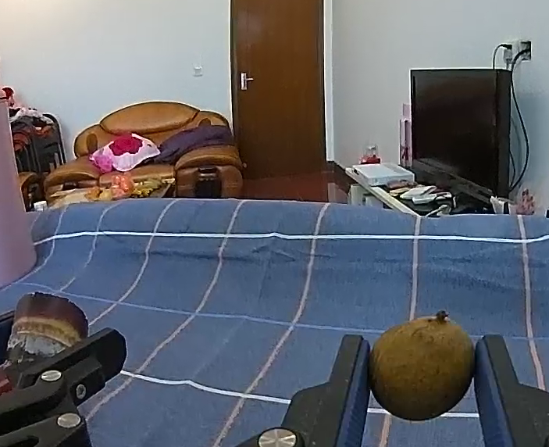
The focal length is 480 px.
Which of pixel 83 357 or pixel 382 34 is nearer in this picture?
pixel 83 357

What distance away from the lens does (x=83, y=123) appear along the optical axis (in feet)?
13.652

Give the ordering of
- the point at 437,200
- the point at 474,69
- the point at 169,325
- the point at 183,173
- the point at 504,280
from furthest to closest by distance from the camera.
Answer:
the point at 183,173 → the point at 437,200 → the point at 474,69 → the point at 169,325 → the point at 504,280

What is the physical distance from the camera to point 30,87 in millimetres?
4019

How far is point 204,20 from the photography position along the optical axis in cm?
409.3

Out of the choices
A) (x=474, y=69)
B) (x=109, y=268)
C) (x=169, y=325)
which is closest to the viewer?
(x=169, y=325)

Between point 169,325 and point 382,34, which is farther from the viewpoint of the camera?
point 382,34

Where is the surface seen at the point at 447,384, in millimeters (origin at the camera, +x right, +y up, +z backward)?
(39, -38, -102)

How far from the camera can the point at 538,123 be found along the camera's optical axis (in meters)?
1.417

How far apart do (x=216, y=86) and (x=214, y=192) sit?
1.335m

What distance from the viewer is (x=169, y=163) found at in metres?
3.507

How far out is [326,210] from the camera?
43.6 centimetres

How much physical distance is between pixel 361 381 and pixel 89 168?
3.641 meters

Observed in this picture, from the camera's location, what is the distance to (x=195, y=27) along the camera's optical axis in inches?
161.50

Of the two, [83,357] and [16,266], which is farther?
[16,266]

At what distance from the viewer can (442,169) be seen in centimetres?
188.5

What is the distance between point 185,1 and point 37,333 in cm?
443.7

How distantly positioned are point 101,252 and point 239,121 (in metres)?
3.990

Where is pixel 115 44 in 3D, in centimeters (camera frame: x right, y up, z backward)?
(-154.2, 158.1, -404.0)

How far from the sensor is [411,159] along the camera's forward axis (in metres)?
2.251

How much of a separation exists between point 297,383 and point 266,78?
14.028 feet

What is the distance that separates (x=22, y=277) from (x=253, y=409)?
0.394 metres

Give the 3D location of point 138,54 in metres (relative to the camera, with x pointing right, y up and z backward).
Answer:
(-1.315, 1.490, -4.090)
